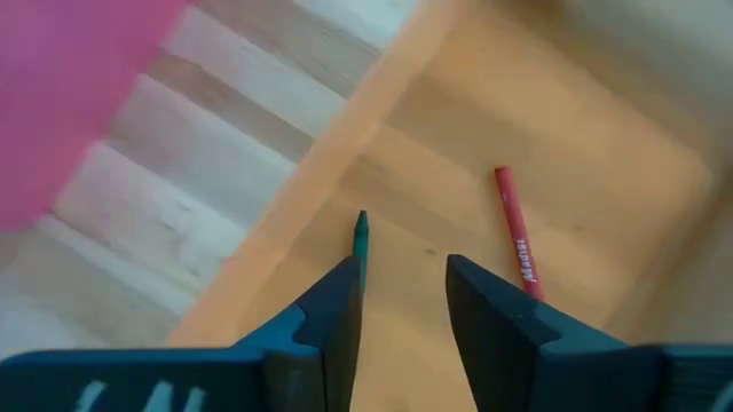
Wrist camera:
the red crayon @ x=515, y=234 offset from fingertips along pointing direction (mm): 86
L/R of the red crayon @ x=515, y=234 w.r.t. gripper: right
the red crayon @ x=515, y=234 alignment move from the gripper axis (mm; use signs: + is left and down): (-65, 27)
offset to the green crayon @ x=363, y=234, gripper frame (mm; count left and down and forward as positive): (16, 27, 85)
